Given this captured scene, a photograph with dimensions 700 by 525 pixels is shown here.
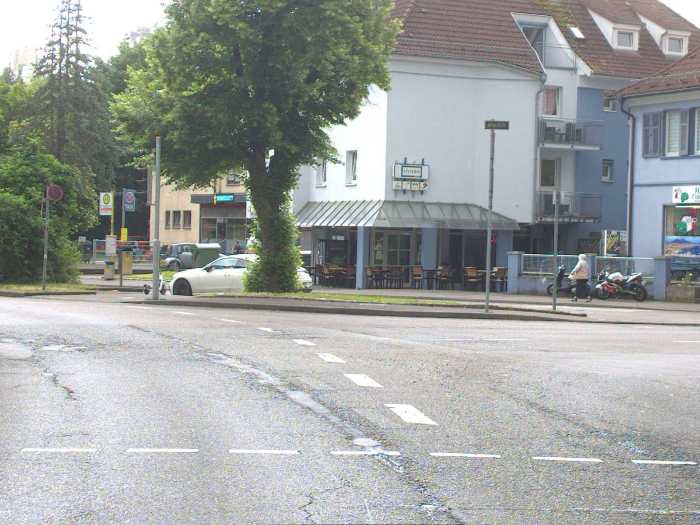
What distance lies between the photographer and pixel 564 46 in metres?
62.0

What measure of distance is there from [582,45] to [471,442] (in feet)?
168

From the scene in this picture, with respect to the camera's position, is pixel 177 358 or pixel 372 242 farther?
pixel 372 242

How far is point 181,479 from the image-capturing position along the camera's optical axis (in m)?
9.34

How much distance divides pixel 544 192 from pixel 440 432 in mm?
47098

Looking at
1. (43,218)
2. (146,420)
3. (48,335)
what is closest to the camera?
(146,420)

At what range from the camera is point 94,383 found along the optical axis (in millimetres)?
15388

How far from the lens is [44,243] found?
145 ft

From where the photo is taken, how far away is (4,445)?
35.3ft

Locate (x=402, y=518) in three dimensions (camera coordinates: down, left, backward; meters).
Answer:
(1.39, -0.29, -8.19)

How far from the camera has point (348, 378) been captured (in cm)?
1649

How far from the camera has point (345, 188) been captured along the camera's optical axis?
60.6 m

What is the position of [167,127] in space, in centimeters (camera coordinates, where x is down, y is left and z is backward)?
(-344, 469, -3863)

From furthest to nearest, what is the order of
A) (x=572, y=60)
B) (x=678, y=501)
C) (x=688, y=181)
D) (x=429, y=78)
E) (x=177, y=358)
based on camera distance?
(x=572, y=60) → (x=429, y=78) → (x=688, y=181) → (x=177, y=358) → (x=678, y=501)

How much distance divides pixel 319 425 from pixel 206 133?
26.4 meters

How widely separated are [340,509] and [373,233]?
49972mm

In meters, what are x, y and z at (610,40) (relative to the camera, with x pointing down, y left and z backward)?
(-9.08, -10.75, -61.76)

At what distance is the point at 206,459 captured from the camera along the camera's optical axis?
33.4 feet

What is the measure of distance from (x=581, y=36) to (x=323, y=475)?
53612 millimetres

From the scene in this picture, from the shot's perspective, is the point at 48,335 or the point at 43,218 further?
the point at 43,218

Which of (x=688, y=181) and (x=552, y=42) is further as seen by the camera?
(x=552, y=42)

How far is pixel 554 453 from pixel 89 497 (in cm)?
379

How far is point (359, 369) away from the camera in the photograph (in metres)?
17.7
